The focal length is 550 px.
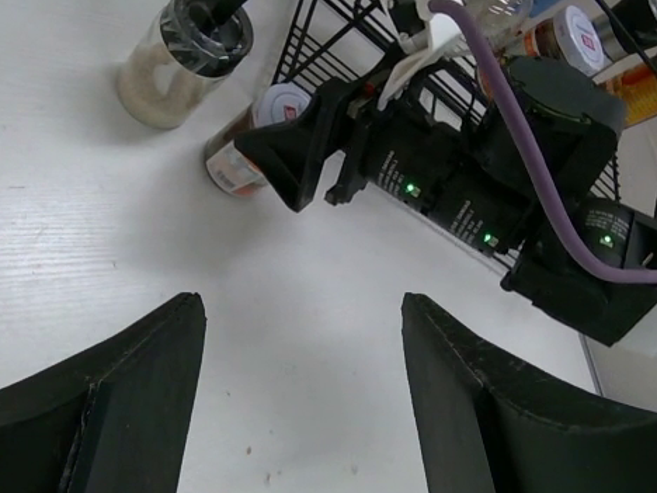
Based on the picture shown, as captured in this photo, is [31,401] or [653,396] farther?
[653,396]

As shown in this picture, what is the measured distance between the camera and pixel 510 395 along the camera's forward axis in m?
0.08

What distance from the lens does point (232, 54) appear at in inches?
14.59

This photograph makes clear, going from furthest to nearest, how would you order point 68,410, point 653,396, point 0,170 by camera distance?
point 653,396 → point 0,170 → point 68,410

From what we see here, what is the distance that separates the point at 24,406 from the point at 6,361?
308 millimetres

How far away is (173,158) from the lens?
44.8cm

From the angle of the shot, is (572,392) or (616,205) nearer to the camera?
(572,392)

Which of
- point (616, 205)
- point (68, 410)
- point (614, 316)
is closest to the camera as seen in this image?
point (68, 410)

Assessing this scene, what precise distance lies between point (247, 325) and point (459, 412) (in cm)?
37.7

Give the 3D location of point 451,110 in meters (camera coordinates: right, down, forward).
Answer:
(0.163, -0.181, 0.729)

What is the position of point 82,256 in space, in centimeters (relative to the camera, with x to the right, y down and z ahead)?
(-17.2, 0.7, 38.1)

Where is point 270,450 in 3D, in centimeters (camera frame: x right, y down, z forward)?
(-4.6, 16.0, 43.2)

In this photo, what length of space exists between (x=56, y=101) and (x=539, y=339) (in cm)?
62.3

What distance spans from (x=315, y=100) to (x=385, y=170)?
64mm

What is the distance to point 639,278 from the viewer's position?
0.29 m

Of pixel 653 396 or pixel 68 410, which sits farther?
pixel 653 396

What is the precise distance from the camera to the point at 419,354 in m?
0.12

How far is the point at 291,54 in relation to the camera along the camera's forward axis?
56.3cm

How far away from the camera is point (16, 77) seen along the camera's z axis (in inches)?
15.09

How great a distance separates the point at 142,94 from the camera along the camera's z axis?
1.349ft

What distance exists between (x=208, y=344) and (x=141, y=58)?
0.715 ft

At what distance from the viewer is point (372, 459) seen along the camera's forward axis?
19.47 inches

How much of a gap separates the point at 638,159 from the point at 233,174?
64.8cm
